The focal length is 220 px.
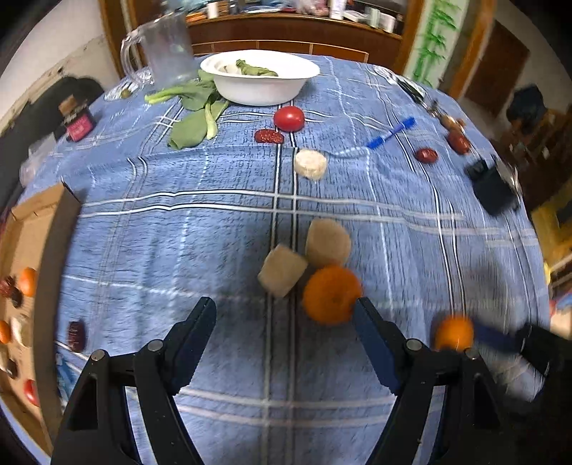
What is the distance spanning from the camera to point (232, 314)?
136mm

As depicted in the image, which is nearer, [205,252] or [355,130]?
[205,252]

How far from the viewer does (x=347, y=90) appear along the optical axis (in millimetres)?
276

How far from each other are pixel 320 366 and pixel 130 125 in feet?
1.245

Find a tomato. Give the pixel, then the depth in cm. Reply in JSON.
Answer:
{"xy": [289, 118], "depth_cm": 20.1}

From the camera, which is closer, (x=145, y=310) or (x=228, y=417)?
(x=228, y=417)

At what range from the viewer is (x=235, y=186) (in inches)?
7.10

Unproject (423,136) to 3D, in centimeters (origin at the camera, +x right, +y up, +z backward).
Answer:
(19.2, 14.5, -23.7)

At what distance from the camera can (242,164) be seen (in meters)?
0.195

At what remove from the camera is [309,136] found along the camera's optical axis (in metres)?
0.213

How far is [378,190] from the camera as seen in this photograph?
0.615 feet

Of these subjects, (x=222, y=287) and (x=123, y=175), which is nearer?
(x=222, y=287)

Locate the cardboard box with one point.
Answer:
(25, 228)

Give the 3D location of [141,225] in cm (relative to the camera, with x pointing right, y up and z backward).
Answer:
(-12.6, 1.3, -16.2)

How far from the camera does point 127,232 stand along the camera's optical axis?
0.523ft

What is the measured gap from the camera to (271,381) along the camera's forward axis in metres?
0.118

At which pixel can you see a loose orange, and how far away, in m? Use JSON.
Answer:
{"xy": [330, 294], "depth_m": 0.120}

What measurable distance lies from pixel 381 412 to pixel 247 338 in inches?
4.27

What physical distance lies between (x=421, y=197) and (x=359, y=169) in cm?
6.9

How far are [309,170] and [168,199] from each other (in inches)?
5.01

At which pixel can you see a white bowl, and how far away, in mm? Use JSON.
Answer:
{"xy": [259, 76], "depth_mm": 180}
